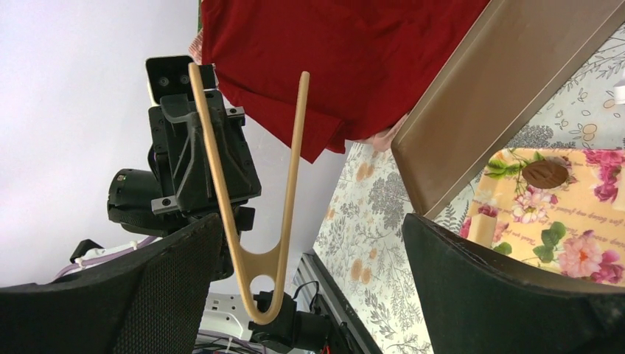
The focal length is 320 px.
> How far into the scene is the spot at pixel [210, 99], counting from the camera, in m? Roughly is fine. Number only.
0.26
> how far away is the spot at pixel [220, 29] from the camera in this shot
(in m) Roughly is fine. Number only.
0.55
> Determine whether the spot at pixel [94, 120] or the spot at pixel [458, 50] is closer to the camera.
spot at pixel [458, 50]
